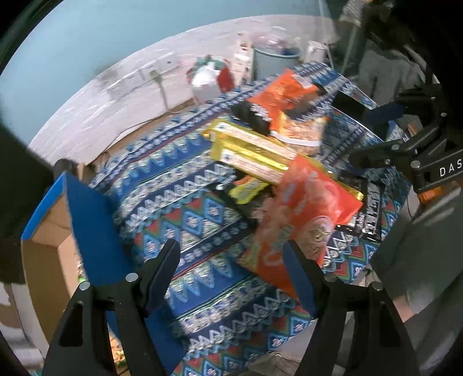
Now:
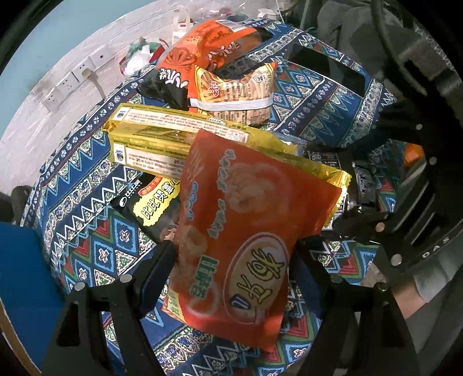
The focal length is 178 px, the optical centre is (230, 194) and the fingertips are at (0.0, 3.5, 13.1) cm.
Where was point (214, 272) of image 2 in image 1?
[290, 234]
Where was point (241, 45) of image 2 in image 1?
[307, 97]
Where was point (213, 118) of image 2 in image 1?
[288, 147]
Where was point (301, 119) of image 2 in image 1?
[337, 154]
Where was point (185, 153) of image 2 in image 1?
[279, 167]
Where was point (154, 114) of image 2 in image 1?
[249, 134]
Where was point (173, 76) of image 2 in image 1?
[262, 112]
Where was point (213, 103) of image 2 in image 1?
[288, 138]
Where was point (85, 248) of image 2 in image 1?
[176, 215]
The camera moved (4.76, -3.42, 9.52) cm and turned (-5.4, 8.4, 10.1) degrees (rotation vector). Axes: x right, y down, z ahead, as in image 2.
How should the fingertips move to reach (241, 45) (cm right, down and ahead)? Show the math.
Match in image 1: (307, 97)
Lens distortion: too large to triangulate
Estimated depth ≈ 14.7 cm
Right of the camera ≈ 1.3 cm
Down from the camera ≈ -16.8 cm
Offset = (right, down, depth) - fingertips = (1.3, -16.8, 14.7) - (0.0, 3.5, 13.1) = (1.3, -20.3, 1.6) cm
Between the fingers? no
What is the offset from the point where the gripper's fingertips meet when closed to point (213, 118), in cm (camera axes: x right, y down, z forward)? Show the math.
Match in image 1: (288, 147)
Lens distortion: too large to triangulate
Estimated depth ≈ 14.9 cm
Right of the camera ≈ -1.5 cm
Down from the camera ≈ -6.9 cm
Offset = (right, down, depth) - fingertips = (-1.5, -6.9, 14.9) - (0.0, 3.5, 13.1) = (-1.5, -10.4, 1.8) cm
Between the fingers? no
